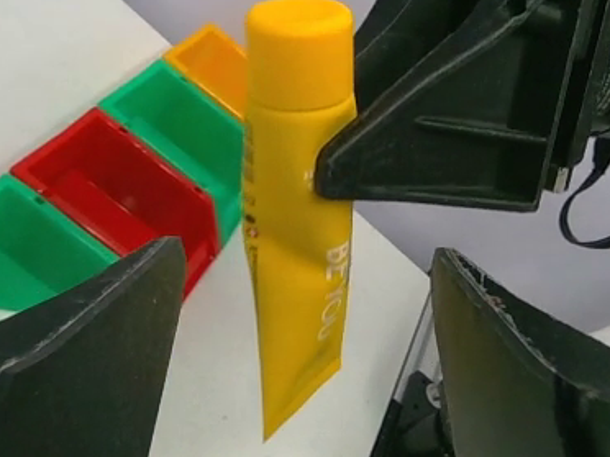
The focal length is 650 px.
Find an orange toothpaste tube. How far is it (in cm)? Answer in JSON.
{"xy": [299, 36], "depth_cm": 16.0}
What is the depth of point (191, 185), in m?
0.609
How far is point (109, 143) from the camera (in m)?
0.601
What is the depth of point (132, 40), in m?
0.807
